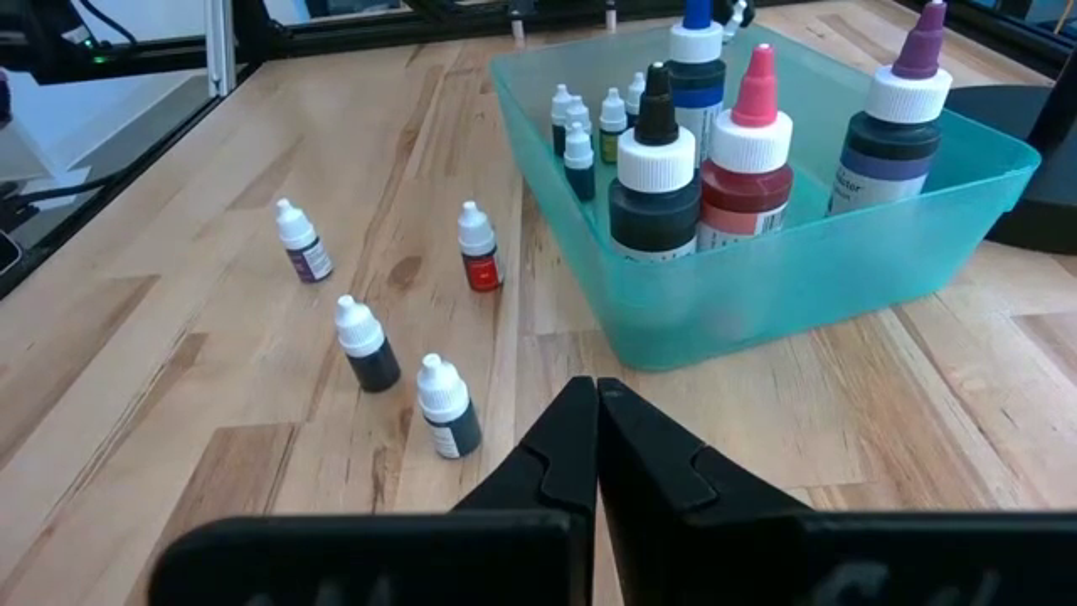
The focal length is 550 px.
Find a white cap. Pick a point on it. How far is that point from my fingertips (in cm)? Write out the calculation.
Where the fingertips would meet: pixel (601, 399), depth ≈ 10.9 cm
White cap: pixel (443, 388), depth ≈ 19.6 cm
Forward = object depth - fingertip depth = 19.6 - 10.9 = 8.7 cm
Right of the fingertips ≈ -4.8 cm
Down from the fingertips ≈ 1.1 cm
Straight-line distance = √(forward² + right² + down²) = √(8.7² + (-4.8)² + 1.1²) = 10.0 cm
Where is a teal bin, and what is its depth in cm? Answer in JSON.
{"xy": [690, 308], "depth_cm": 20.8}
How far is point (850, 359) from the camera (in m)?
0.234
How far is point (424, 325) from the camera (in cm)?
27.7
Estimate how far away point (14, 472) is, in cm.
23.3
